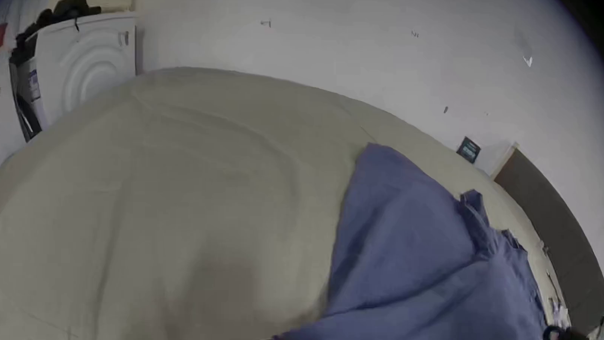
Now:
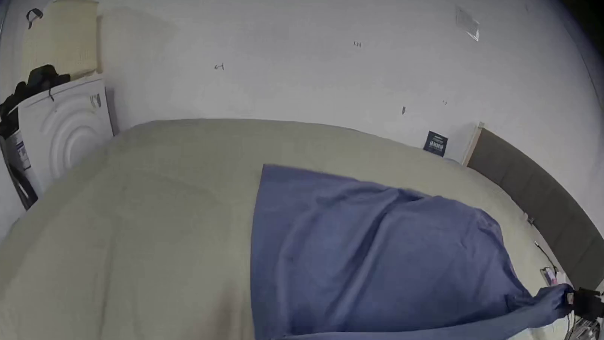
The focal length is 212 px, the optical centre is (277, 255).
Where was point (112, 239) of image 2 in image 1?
[123, 167]
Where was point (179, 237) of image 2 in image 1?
[220, 175]
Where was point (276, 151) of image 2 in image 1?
[326, 113]
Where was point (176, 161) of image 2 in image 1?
[211, 100]
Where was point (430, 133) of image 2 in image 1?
[466, 139]
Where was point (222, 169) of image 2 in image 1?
[270, 116]
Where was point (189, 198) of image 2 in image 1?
[232, 135]
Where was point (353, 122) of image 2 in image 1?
[394, 108]
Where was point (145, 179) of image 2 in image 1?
[173, 111]
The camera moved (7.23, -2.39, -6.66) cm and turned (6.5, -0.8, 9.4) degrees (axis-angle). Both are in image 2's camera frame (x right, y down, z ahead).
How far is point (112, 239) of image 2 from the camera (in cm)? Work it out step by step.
Match in image 1: (123, 167)
Lens distortion: too large to triangulate
Estimated depth ≈ 26.8 cm
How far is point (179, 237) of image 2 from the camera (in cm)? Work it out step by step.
Match in image 1: (220, 175)
Lens distortion: too large to triangulate
Estimated depth ≈ 28.4 cm
